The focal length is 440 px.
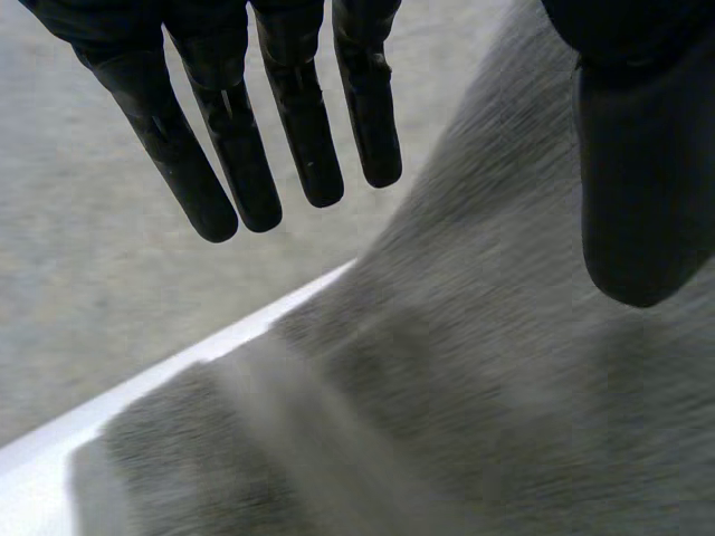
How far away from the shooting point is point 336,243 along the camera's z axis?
68.0 centimetres

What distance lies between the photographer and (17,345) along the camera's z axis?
1.652 ft

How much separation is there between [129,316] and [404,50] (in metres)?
0.598

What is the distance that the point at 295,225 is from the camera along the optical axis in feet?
2.139

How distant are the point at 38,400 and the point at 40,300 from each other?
117 millimetres

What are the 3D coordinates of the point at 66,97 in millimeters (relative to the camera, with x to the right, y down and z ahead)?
(-355, -212, 528)

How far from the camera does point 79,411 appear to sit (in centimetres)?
51.1

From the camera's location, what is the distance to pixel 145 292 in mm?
563

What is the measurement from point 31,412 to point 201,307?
22.3 centimetres

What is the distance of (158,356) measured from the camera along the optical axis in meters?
0.567

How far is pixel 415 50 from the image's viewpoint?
0.747 m

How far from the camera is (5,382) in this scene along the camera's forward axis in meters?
0.498

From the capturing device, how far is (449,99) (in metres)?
0.777

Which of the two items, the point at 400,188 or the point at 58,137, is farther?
the point at 400,188

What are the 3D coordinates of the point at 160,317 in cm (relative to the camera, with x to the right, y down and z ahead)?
(-25.9, 6.0, 57.0)

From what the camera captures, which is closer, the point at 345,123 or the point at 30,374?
the point at 30,374

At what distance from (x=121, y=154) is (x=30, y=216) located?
12.6cm

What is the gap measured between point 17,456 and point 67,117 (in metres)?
0.386

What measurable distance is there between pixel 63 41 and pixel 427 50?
1.776 ft

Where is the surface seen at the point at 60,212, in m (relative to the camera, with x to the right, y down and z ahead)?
(-0.359, -0.071, 0.524)

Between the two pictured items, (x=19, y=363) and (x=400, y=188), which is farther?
(x=400, y=188)
